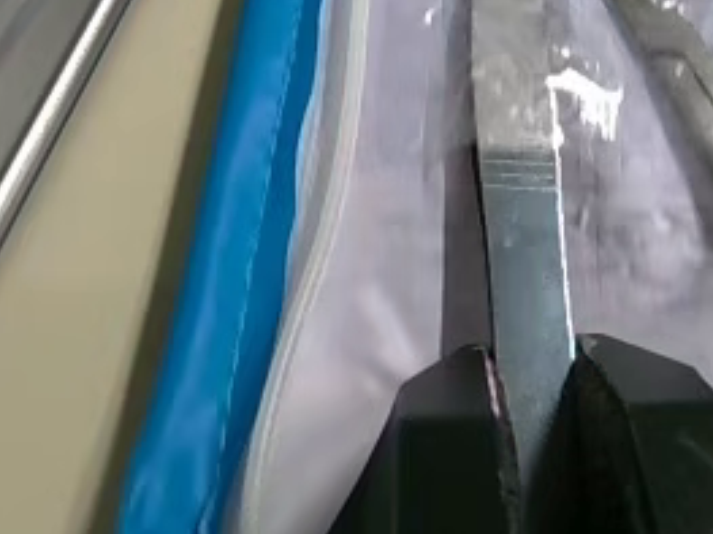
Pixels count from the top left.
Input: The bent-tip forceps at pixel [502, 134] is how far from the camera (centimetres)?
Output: The bent-tip forceps at pixel [502, 134] sits about 12.0cm away.
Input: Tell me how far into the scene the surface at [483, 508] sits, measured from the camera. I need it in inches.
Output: The camera is 2.7in from the surface at [483, 508].
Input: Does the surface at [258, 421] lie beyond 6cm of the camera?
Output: Yes.
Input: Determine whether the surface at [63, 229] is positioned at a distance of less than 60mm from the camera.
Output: No.
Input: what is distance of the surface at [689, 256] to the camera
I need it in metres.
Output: That's 0.111m.
